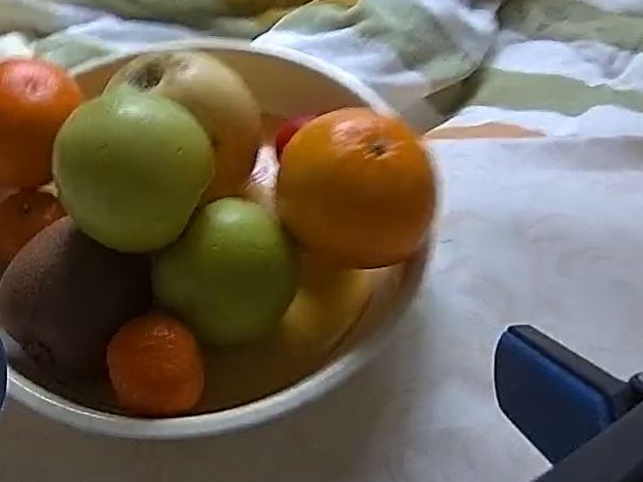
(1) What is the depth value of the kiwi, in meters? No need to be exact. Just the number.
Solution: 0.26
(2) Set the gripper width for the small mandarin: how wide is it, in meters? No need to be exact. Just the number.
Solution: 0.03
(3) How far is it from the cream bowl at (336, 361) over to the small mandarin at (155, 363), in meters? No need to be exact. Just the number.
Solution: 0.06
